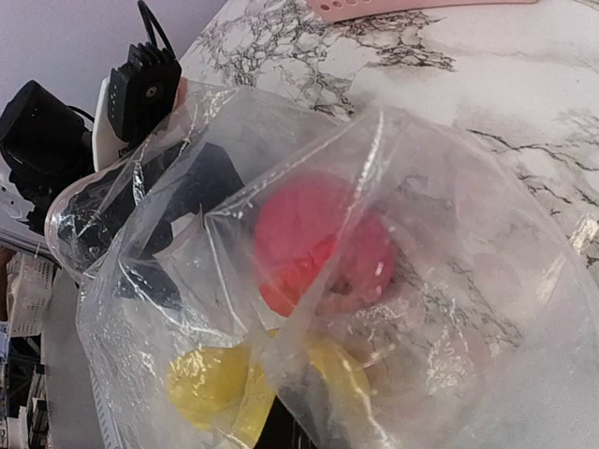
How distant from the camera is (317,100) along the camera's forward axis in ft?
0.79

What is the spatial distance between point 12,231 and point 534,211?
0.96m

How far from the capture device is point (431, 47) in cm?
18.5

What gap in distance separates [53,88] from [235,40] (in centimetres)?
42.6

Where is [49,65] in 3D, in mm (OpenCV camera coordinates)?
(-494, -319, 474)

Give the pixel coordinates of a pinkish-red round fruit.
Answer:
[318, 243]

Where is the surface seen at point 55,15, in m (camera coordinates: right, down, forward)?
(-0.470, -0.410, 0.429)

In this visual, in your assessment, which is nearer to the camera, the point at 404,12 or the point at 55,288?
the point at 404,12

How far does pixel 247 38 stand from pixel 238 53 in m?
0.03

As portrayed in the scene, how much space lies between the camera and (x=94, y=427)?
0.32 m

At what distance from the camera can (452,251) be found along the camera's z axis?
0.14m

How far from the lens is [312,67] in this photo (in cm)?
26.2

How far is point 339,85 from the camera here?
23.1cm

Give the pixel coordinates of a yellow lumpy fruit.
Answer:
[211,383]

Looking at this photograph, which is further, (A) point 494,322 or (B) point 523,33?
(B) point 523,33

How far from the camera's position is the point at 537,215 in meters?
0.12

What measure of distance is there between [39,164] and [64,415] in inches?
20.67

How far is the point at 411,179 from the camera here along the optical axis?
0.522ft

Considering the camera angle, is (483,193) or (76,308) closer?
(483,193)
